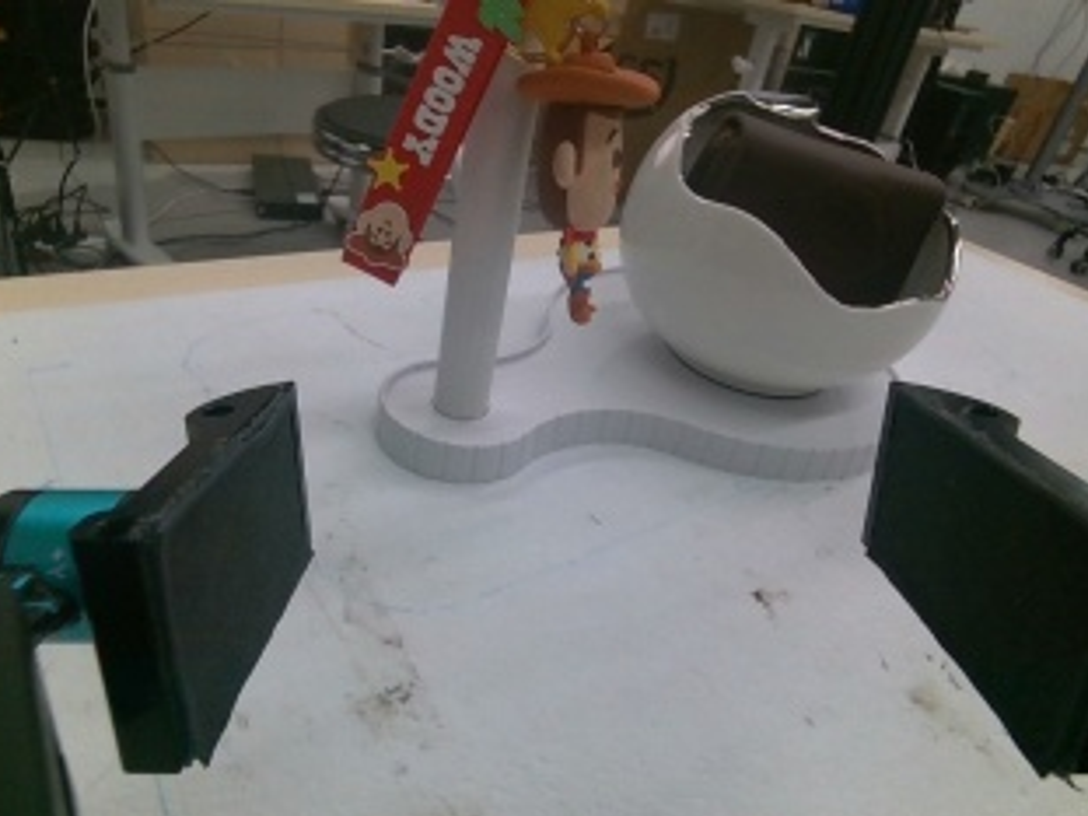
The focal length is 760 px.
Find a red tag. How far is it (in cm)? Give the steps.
Position in the image: (467, 43)
Endpoints: (400, 123), (457, 150)
Size in the image = √((457 − 400)² + (150 − 123)²) = 63 px
Actual size ≈ 1.6 cm
Depth = focal length × actual size ÷ size in the image = 760 × 1.6 ÷ 63 = 19.3 cm
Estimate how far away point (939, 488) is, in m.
0.089
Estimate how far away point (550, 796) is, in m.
0.173
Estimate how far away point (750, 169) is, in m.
0.298
